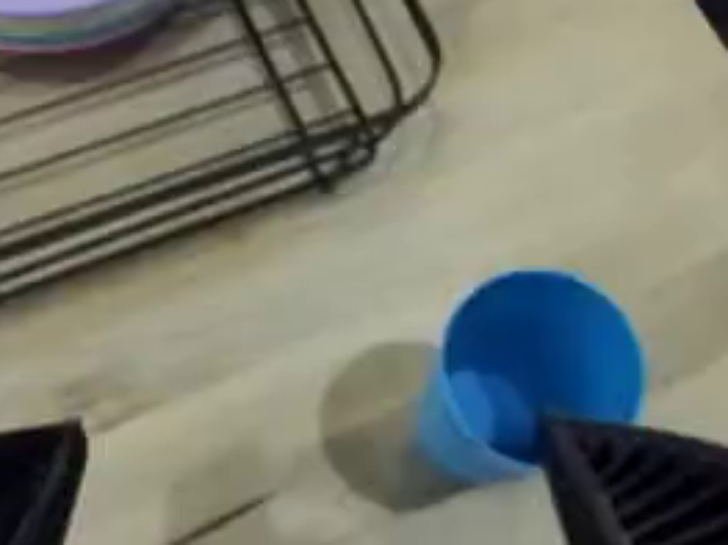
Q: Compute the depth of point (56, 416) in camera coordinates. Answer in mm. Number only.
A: 436
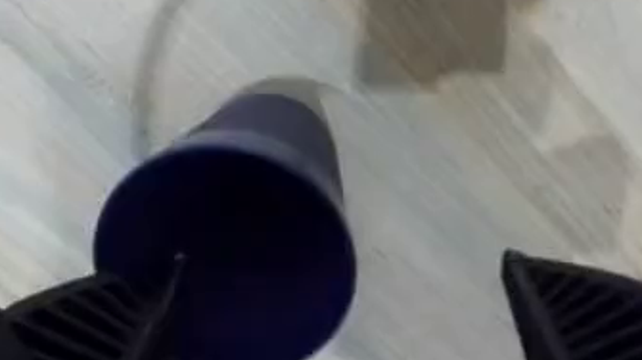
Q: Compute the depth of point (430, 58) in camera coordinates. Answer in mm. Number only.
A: 280
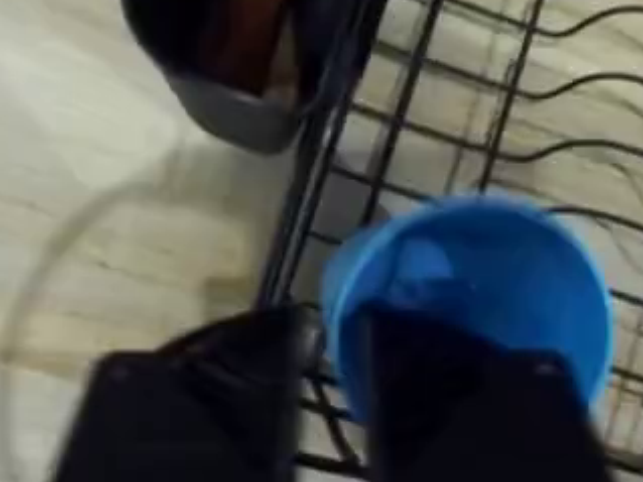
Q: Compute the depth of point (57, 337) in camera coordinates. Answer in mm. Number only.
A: 291
